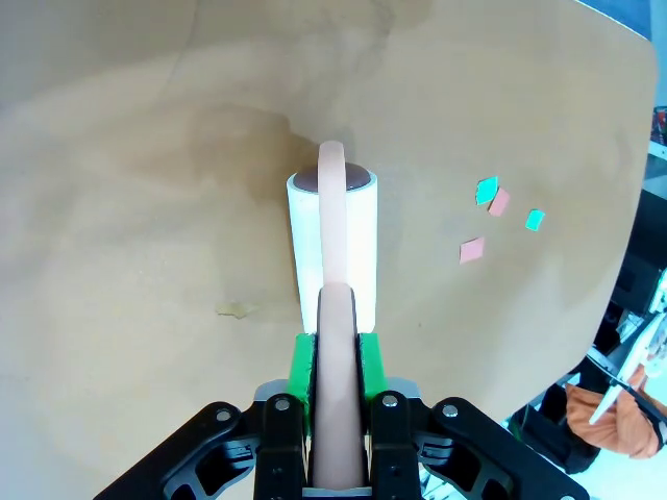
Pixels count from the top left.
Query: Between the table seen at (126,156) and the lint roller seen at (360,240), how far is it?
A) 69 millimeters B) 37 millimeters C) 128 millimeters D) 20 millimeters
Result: C
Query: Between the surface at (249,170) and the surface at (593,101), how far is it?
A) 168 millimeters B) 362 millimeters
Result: B
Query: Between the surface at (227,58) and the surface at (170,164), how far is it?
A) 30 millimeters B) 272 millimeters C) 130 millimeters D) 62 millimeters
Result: D
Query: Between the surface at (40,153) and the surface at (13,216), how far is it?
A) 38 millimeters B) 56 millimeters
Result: A
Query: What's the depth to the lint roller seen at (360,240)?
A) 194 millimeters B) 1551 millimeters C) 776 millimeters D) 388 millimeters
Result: A
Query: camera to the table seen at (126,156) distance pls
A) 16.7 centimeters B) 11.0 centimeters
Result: A
